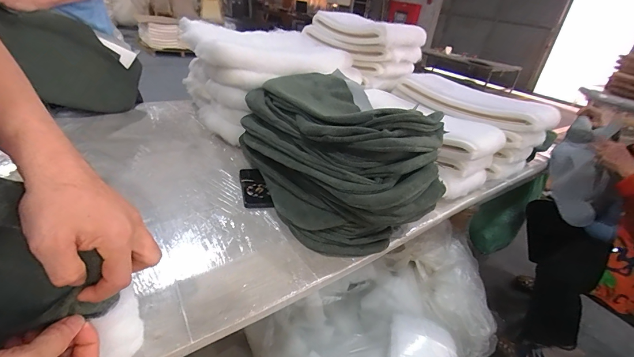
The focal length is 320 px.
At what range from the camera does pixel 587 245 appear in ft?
3.739

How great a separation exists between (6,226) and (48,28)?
890 mm

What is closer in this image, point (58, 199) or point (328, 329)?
point (58, 199)

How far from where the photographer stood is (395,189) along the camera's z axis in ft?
1.790

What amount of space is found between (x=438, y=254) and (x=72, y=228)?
43.38 inches

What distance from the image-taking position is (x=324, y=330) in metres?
1.023

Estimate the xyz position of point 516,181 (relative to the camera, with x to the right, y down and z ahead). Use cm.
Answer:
(68.1, 1.0, 107.6)

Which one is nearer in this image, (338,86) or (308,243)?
(308,243)

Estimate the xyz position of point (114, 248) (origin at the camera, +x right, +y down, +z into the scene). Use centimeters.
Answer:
(-19.6, 6.8, 31.4)

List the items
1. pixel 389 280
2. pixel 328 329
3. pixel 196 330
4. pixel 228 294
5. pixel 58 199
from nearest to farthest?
pixel 58 199 < pixel 196 330 < pixel 228 294 < pixel 328 329 < pixel 389 280

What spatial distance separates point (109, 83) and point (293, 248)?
2.836 feet

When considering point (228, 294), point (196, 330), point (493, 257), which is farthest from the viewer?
point (493, 257)

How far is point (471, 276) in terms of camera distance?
3.573 feet

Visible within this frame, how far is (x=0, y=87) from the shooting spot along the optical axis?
30.1 cm

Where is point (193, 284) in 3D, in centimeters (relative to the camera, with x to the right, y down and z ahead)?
(-19.4, 16.7, 50.9)

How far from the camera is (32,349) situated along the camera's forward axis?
0.280 m

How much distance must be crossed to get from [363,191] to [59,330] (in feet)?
1.377

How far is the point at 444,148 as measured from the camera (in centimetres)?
77.9

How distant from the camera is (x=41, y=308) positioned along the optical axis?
0.322m

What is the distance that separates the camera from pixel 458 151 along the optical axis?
757mm

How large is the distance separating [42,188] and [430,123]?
0.563 metres

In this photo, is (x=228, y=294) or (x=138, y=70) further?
(x=138, y=70)

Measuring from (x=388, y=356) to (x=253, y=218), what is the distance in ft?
1.730
